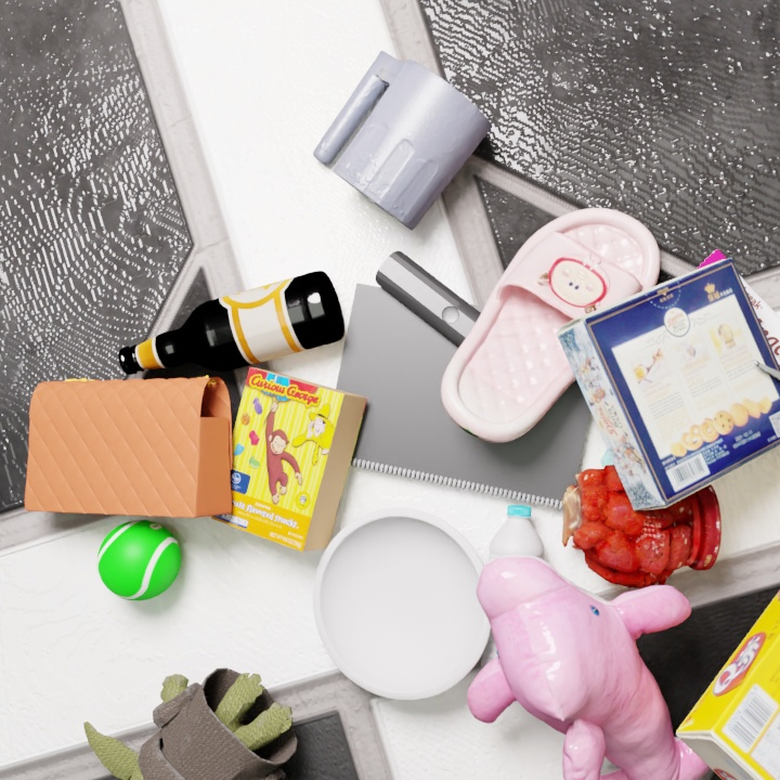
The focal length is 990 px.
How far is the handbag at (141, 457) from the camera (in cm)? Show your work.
Edge pixels: (27, 450), (231, 450)
True span ≈ 16.5 cm
Span in pixels = 231 - 27 = 204 px
Distance = focal length * true span / span in pixels = 990 * 16.5 / 204 = 80.1 cm
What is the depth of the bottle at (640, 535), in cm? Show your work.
Edge pixels: (563, 526), (721, 526)
True span ≈ 12.1 cm
Span in pixels = 721 - 563 = 158 px
Distance = focal length * true span / span in pixels = 990 * 12.1 / 158 = 75.8 cm
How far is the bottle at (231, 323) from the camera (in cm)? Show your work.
Edge pixels: (119, 363), (339, 302)
True span ≈ 18.6 cm
Span in pixels = sqrt((339 - 119)^2 + (363 - 302)^2) = 228 px
Distance = focal length * true span / span in pixels = 990 * 18.6 / 228 = 80.8 cm
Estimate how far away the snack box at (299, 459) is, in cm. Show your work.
Edge pixels: (309, 382), (265, 539)
True span ≈ 13.1 cm
Span in pixels = sqrt((309 - 265)^2 + (539 - 382)^2) = 163 px
Distance = focal length * true span / span in pixels = 990 * 13.1 / 163 = 79.6 cm
